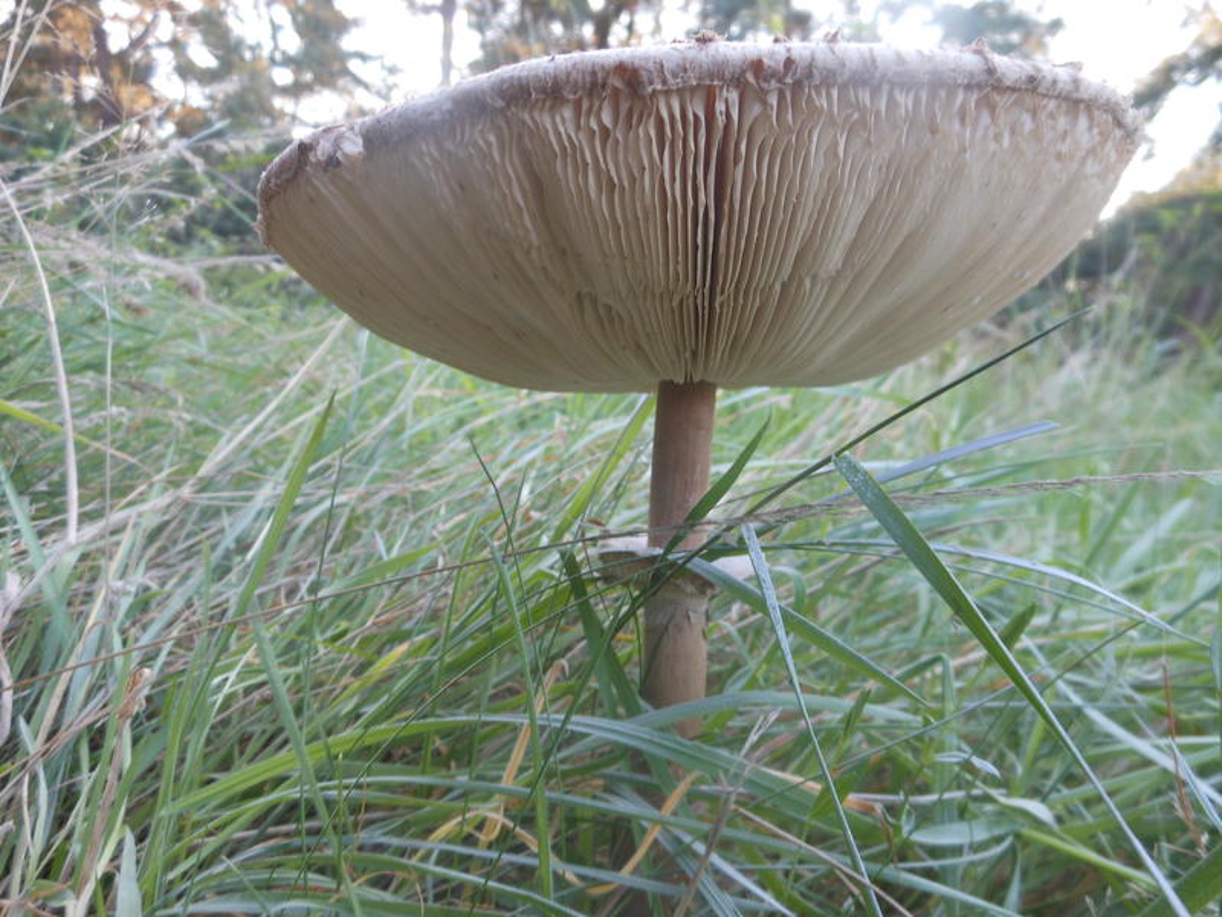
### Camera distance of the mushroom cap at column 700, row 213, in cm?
Around 20.0 centimetres.

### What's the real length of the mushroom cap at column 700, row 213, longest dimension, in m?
close to 0.180 metres

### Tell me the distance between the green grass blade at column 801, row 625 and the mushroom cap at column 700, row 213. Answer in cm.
I get 9.6 centimetres.

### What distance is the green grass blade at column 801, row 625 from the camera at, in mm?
Maybe 223 millimetres.

